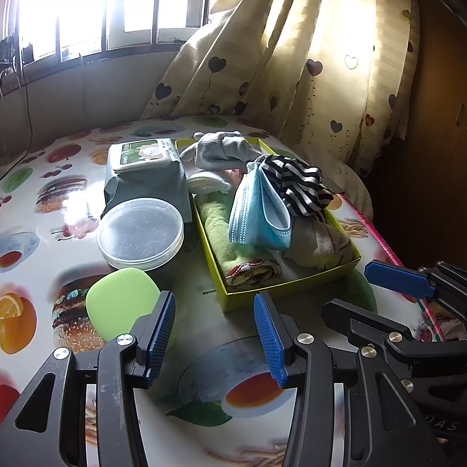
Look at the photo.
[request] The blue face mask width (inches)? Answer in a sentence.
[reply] I'd put it at 1.8 inches.
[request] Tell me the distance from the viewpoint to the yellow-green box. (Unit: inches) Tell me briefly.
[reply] Depth: 6.6 inches.
